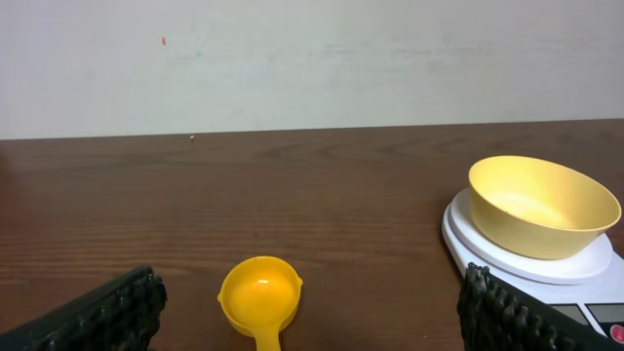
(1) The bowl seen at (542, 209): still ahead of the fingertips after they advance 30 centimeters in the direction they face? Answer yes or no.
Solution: no
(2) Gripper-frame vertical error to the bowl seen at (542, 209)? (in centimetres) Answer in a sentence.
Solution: The gripper should go 10.0 centimeters down.
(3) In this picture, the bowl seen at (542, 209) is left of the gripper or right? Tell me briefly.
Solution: Right for the bowl seen at (542, 209).
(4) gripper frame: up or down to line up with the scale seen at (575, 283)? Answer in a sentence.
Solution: It's down in the gripper's frame.
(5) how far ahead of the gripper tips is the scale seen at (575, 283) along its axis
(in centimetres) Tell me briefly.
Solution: 12.8 centimeters along the approach axis.
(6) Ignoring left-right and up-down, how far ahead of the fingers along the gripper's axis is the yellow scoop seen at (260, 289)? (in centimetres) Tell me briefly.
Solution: 13.8 centimeters forward.
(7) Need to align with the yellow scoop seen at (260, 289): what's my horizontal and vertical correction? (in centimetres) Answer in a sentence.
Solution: Adjust 4.7 centimeters left and 14.3 centimeters down.
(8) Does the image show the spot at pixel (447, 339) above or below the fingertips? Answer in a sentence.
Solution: The spot at pixel (447, 339) appears below the fingertips in the image.
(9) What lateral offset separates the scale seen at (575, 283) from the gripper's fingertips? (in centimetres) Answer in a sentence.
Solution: My estimate is 22.1 centimeters right.
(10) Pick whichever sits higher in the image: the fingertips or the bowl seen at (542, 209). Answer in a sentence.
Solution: The bowl seen at (542, 209) is higher in the image.
